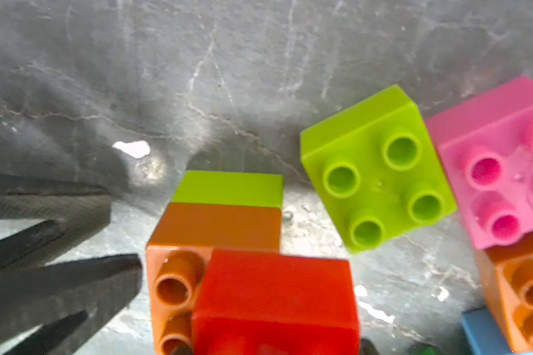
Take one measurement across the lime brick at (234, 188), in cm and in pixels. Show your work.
Physical size ≈ 3.0 cm
Opposite edges: (179, 185), (282, 191)
Size in pixels = √((282 - 179)² + (191 - 185)²) = 103 px
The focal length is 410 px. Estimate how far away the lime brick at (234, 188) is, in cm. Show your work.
Distance = focal length × physical size / size in pixels = 410 × 3.0 / 103 = 11.9 cm
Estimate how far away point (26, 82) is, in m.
0.126
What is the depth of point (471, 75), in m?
0.117
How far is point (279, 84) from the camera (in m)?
0.121
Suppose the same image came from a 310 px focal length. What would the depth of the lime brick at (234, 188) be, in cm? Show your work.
Distance = focal length × physical size / size in pixels = 310 × 3.0 / 103 = 9.0 cm
